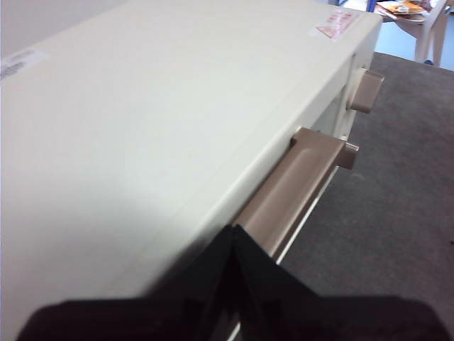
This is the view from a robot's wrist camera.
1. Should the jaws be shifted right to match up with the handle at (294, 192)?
yes
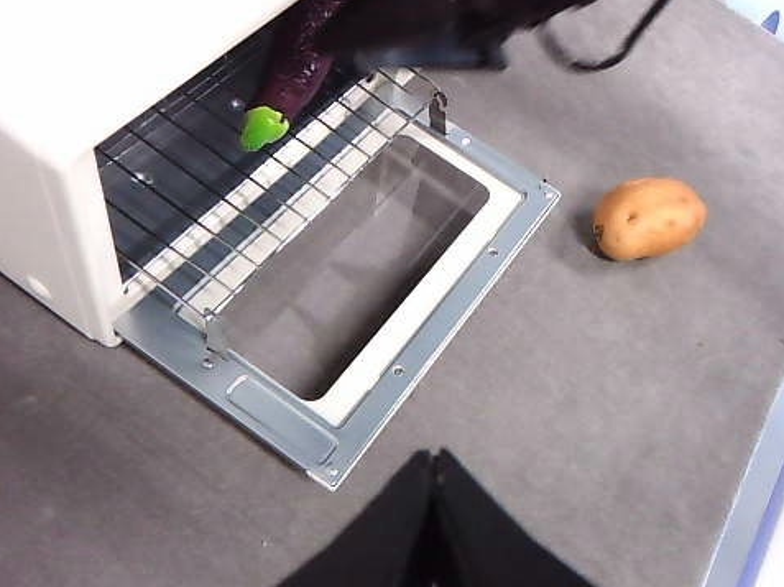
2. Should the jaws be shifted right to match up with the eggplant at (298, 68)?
no
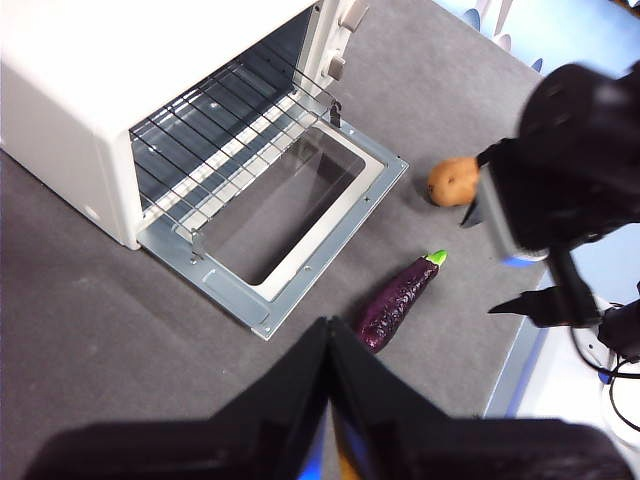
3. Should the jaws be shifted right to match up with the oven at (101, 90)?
no
